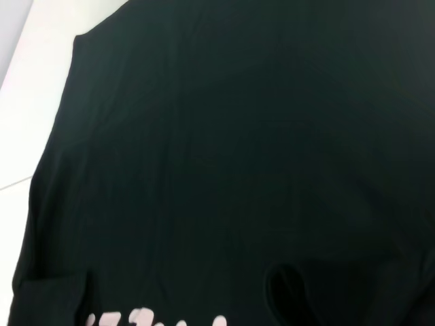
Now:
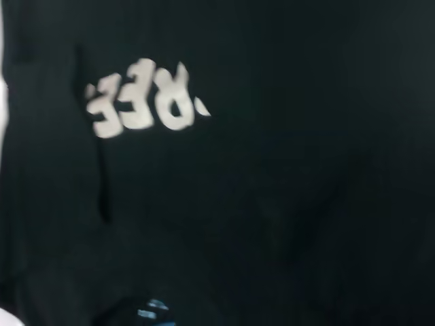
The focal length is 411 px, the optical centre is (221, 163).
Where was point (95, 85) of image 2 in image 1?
[97, 319]
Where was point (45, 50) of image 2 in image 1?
[59, 267]
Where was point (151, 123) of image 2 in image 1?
out of view
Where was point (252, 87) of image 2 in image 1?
out of view
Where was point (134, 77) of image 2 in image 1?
[134, 322]
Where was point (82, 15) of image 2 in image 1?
[101, 245]
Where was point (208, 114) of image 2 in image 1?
out of view
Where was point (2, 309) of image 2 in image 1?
out of view
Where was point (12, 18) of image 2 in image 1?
[38, 225]
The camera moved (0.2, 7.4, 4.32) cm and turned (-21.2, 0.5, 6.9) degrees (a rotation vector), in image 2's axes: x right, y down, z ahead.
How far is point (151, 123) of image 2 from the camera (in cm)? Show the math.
In image 1: out of view, so can't triangulate
Estimated depth ≈ 30.6 cm
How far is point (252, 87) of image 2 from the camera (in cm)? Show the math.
In image 1: out of view, so can't triangulate
Estimated depth ≈ 25.2 cm
